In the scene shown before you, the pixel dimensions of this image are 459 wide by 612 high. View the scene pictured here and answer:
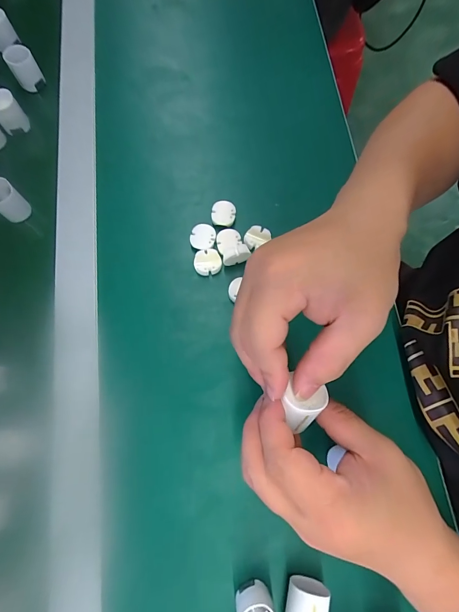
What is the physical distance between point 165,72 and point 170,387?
372mm

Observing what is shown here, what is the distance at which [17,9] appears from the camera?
0.50 m

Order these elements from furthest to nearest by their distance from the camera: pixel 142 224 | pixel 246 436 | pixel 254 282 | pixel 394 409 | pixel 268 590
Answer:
pixel 142 224
pixel 394 409
pixel 268 590
pixel 246 436
pixel 254 282

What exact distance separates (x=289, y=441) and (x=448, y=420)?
0.17 metres

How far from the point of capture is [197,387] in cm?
30.6

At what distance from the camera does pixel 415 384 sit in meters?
0.29

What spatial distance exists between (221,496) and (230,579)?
61mm

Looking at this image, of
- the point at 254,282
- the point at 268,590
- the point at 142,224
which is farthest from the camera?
the point at 142,224

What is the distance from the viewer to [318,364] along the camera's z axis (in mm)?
187

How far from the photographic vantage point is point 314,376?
0.625ft

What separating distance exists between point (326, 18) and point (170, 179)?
0.65m

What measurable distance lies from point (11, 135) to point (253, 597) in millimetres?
513

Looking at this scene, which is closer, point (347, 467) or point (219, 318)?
point (347, 467)

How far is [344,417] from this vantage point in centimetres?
21.3

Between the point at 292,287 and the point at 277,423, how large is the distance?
8.1 cm

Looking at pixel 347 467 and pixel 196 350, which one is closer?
pixel 347 467

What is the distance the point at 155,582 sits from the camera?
0.27 meters

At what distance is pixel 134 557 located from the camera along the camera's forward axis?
0.27m

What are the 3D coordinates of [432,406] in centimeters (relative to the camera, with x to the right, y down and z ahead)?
(17.1, 8.4, 27.9)

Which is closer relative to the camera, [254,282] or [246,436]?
[254,282]

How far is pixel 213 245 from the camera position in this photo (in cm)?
33.7

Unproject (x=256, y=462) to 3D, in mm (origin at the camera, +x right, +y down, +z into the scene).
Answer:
(16, 91, 192)

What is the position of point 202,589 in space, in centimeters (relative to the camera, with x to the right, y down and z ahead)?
(-2.2, 23.0, 26.8)
